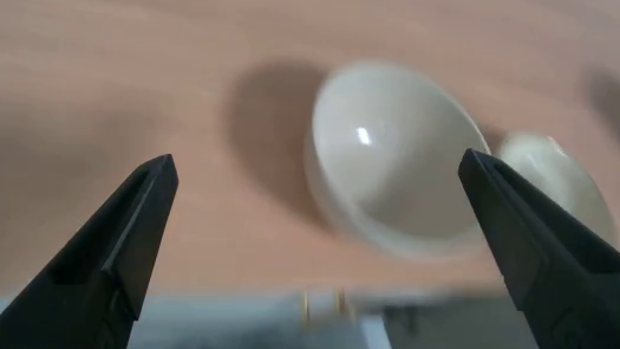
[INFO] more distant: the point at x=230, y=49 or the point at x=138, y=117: point at x=230, y=49
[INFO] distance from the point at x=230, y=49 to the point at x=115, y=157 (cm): 12.5
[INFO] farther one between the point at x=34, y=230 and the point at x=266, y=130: point at x=266, y=130
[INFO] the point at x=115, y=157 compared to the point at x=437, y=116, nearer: point at x=115, y=157
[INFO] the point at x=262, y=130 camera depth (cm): 30.2
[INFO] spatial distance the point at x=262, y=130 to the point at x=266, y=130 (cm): 0.3
